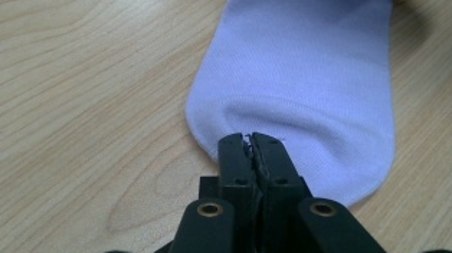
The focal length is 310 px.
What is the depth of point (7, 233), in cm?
10.2
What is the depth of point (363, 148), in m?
0.12
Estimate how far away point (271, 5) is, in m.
0.15
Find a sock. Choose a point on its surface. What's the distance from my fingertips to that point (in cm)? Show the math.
Where the fingertips would meet: pixel (241, 163), depth ≈ 11.4 cm
Sock: pixel (291, 84), depth ≈ 12.2 cm
Ahead = object depth - fingertip depth = 12.2 - 11.4 = 0.8 cm
Right of the fingertips ≈ 2.0 cm
Down from the fingertips ≈ -3.0 cm
Distance = √(ahead² + right² + down²) = √(0.8² + 2.0² + (-3.0)²) = 3.7 cm
